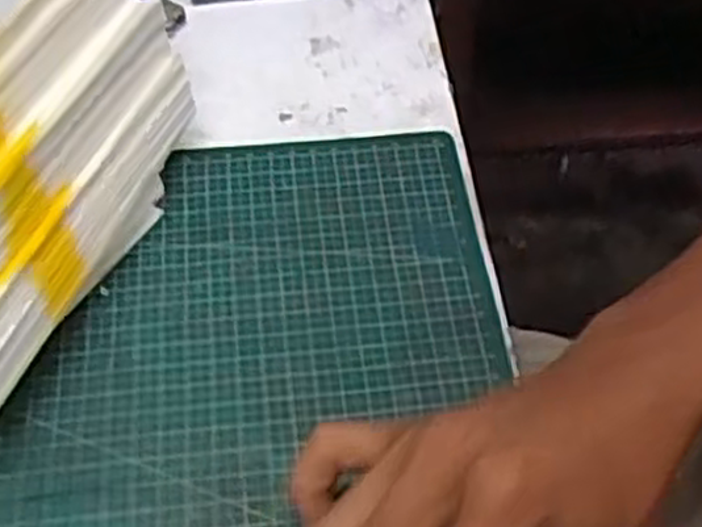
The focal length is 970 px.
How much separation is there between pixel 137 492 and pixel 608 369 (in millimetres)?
174

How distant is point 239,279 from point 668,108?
2.575 ft

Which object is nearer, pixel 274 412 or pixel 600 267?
pixel 274 412

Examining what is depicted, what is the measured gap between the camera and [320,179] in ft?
1.503

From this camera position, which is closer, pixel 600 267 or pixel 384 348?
pixel 384 348

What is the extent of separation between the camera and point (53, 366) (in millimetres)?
394

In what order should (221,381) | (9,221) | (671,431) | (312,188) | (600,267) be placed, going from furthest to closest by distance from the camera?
(600,267)
(312,188)
(221,381)
(9,221)
(671,431)

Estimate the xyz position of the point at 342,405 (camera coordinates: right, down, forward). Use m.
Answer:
(-0.003, 0.055, 0.385)

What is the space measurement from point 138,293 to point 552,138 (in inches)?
29.09

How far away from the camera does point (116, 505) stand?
358 millimetres

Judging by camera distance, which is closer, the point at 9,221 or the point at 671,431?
the point at 671,431

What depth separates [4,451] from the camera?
0.373 m

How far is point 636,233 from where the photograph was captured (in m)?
1.305

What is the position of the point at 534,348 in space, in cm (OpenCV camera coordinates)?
(10.3, 4.8, 54.6)

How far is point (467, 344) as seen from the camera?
400 millimetres

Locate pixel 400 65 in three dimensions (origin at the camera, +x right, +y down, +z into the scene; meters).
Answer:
(0.026, -0.104, 0.508)

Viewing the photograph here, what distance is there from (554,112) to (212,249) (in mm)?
662

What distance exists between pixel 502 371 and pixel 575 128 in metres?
0.715

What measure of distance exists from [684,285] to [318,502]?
0.147 meters

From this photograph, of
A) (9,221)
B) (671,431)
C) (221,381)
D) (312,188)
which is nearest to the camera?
(671,431)

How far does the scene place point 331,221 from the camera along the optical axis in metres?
0.441

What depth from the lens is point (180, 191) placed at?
0.453m

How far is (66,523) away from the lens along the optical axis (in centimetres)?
35.4
